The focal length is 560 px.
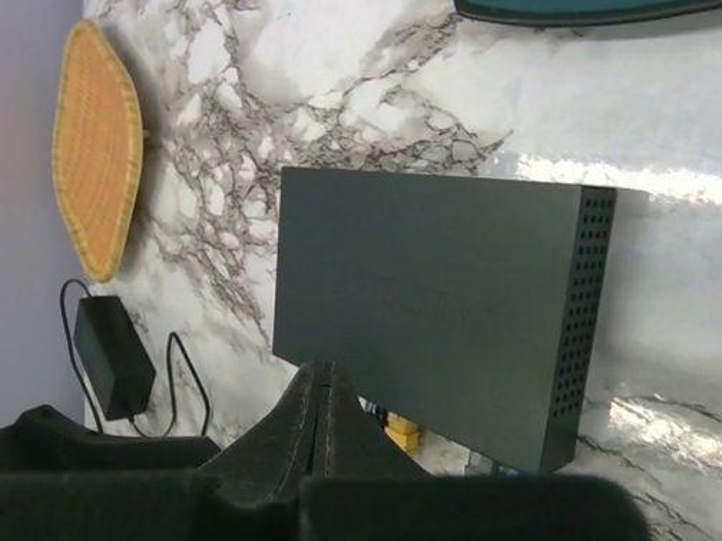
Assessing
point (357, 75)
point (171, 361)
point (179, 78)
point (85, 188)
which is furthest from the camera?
point (85, 188)

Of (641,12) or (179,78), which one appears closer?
(641,12)

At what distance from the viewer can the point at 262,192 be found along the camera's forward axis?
342 mm

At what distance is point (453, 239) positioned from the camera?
206 mm

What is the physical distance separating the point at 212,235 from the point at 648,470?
300mm

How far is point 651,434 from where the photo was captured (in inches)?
7.22

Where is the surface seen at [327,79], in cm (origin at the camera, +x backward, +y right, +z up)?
(-29.2, -1.7, 9.8)

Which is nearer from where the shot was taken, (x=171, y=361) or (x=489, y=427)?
(x=489, y=427)

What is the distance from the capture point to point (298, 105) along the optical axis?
31.1 cm

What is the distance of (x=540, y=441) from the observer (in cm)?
18.5

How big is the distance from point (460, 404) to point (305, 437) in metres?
0.128

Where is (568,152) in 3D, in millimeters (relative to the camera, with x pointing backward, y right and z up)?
(-200, 72, 41)

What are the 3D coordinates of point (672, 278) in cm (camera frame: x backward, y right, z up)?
(-17.7, 9.7, -0.3)

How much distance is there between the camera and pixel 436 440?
25.1cm

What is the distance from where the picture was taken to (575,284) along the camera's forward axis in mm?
178

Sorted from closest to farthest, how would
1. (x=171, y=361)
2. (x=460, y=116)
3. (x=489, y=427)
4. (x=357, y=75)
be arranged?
(x=489, y=427) → (x=460, y=116) → (x=357, y=75) → (x=171, y=361)

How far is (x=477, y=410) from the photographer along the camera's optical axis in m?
0.203

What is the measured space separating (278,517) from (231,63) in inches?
13.88

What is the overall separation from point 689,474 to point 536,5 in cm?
15.6

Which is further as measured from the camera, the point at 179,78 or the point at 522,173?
the point at 179,78

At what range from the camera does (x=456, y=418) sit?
0.211 m

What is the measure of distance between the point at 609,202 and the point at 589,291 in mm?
29

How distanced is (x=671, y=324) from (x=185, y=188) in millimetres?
340
